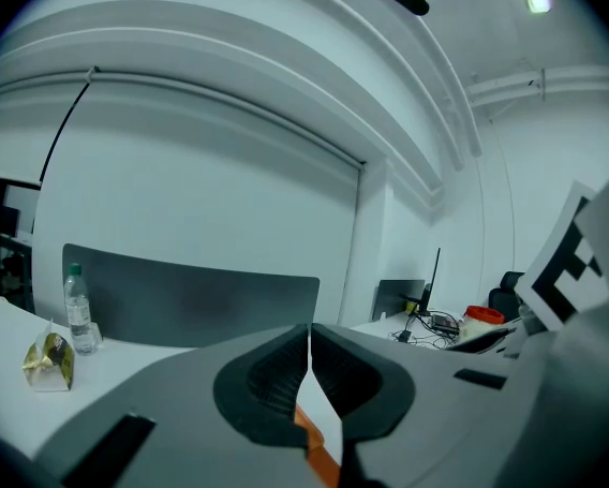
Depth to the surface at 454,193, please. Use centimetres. 130.0
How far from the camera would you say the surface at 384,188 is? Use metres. 0.950
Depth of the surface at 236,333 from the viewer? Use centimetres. 45.5
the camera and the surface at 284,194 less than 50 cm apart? No.
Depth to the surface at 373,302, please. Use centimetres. 87.2
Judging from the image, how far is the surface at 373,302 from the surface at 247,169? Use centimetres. 98.3
